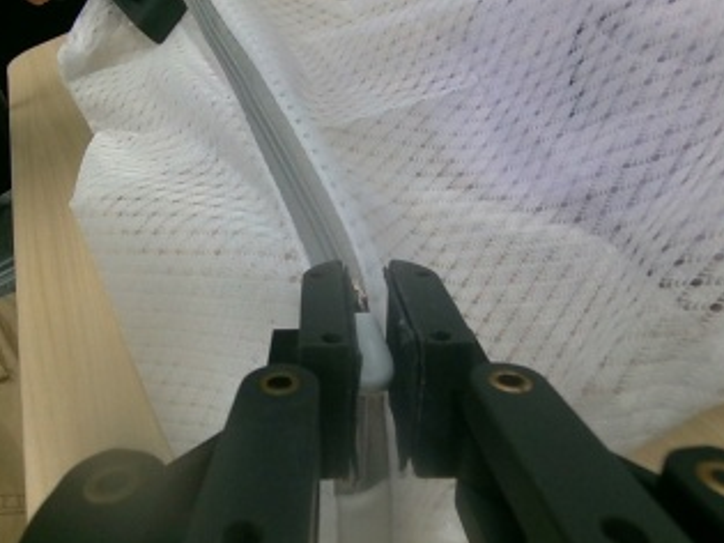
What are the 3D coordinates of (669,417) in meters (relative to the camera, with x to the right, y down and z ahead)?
(0.079, 0.038, 0.134)

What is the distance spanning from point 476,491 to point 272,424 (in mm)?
31

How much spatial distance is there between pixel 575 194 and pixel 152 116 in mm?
166

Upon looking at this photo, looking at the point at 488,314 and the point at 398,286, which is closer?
the point at 398,286

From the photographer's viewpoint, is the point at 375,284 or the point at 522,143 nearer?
the point at 375,284

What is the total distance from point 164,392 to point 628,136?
16.8 cm

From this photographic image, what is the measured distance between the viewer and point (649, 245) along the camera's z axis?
0.15 m

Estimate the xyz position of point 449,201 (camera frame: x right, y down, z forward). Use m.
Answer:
(0.031, -0.025, 0.182)

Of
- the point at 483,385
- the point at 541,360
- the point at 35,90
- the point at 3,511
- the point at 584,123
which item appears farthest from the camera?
the point at 35,90

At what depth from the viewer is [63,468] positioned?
167mm

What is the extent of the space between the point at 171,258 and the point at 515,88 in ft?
0.47

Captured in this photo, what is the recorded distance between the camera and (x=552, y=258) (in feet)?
0.52

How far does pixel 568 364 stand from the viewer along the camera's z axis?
148 millimetres

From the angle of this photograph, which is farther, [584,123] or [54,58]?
[54,58]

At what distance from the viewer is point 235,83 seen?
0.18 m

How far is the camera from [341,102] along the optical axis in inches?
8.60

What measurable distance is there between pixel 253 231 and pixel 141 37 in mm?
129

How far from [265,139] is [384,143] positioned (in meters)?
0.05

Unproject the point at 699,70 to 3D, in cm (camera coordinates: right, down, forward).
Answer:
(9.8, -5.9, 15.4)

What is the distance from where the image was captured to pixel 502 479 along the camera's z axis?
0.06 metres

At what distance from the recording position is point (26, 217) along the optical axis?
26.6 cm

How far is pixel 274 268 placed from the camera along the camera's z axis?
5.81 inches

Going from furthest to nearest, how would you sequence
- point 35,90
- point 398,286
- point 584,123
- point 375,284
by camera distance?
point 35,90, point 584,123, point 375,284, point 398,286
